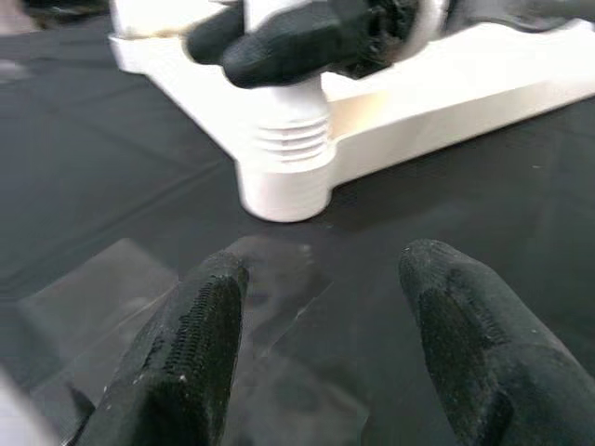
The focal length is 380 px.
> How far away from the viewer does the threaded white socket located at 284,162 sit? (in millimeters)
199 millimeters
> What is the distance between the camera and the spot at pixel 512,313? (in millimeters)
65 millimeters
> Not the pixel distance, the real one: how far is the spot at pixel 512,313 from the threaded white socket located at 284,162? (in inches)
5.9 inches
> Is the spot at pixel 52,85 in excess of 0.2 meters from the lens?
Yes
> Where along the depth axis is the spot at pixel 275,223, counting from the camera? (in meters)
0.229 meters
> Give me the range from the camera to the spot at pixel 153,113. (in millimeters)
346 millimeters
